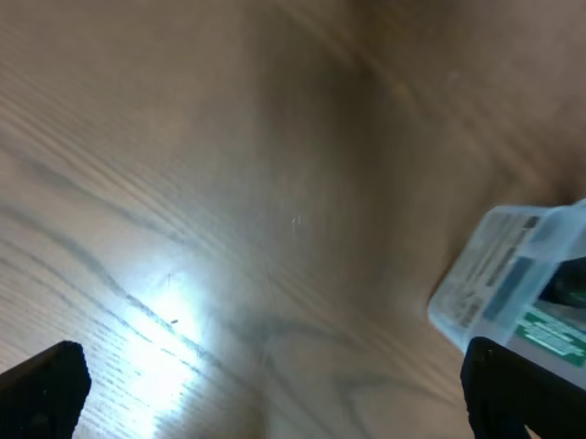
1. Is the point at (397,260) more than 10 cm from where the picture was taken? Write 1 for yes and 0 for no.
1
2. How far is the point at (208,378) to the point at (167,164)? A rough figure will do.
roughly 18 cm
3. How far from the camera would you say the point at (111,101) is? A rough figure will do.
28 cm, roughly.
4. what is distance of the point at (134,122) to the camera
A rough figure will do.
Roughly 29 cm.
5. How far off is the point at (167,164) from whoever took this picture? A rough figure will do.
Looks like 29 cm.
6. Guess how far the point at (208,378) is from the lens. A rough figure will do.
Maybe 32 cm.
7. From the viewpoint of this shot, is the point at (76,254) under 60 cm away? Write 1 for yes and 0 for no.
1
